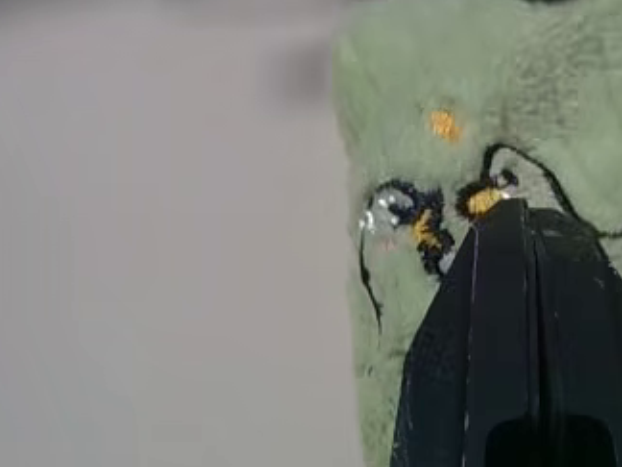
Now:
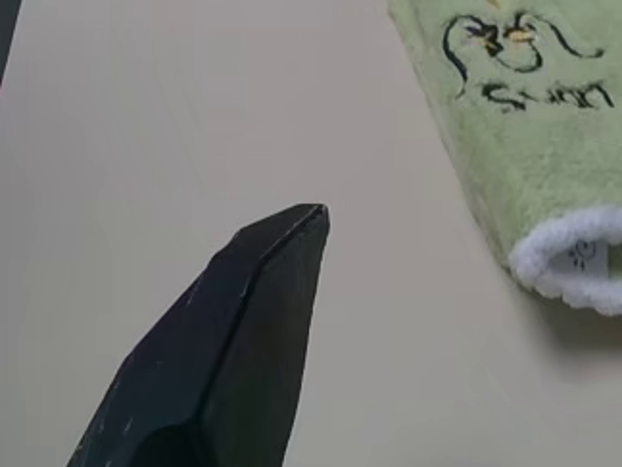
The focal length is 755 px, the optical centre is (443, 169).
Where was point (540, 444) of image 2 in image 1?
out of view
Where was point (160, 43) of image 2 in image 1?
[13, 197]
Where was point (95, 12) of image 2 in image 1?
out of view
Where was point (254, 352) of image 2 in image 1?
on the gripper
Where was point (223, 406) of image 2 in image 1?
on the gripper
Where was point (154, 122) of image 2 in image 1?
out of view
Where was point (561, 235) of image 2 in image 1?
out of view
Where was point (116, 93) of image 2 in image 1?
out of view
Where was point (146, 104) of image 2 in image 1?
out of view
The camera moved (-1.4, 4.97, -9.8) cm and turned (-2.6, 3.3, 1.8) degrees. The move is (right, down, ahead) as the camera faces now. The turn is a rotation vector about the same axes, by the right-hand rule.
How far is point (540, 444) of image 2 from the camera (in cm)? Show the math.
Match in image 1: out of view, so can't triangulate
Estimated depth ≈ 18.3 cm
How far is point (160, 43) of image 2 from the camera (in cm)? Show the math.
Match in image 1: (13, 197)
Lens distortion: small
Corrected for the turn = (13, 197) rotated by (2.6, -3.3, -1.8) degrees = (-45, 178)
Parallax in x = -45 − 160 = -205 px
Pixels from centre = -45 − 443 = -488 px
Depth = (focal length × move right − pixels from centre × move ahead) / parallax = (755 × (-1.4) − (-488) × (-9.8)) / (-205) = (-1057 − 4782.4) / (-205) = -5839.4 / (-205) = 28.5 cm
